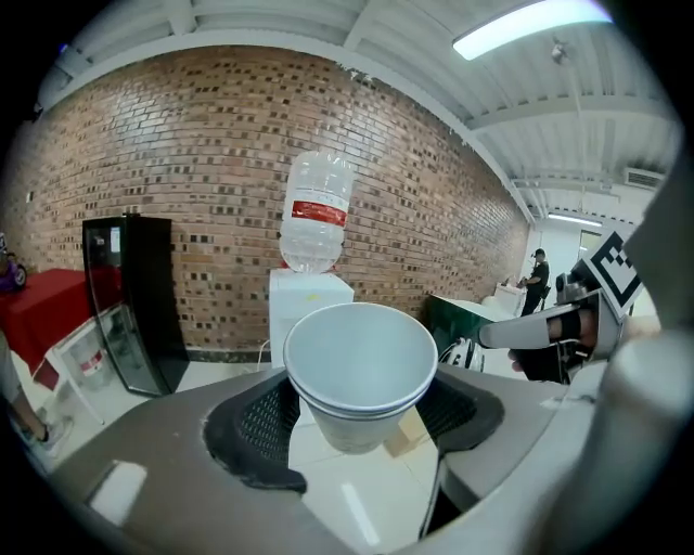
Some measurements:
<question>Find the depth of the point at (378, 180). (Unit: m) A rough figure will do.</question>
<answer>1.07 metres.</answer>
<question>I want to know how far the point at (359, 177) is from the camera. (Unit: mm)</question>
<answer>1013 millimetres.</answer>
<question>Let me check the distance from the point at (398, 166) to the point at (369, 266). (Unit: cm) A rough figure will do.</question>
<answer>82 centimetres.</answer>
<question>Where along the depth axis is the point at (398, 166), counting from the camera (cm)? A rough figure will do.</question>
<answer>108 centimetres.</answer>
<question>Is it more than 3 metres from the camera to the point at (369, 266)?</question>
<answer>No.</answer>
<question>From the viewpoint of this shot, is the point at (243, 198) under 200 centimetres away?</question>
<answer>Yes.</answer>
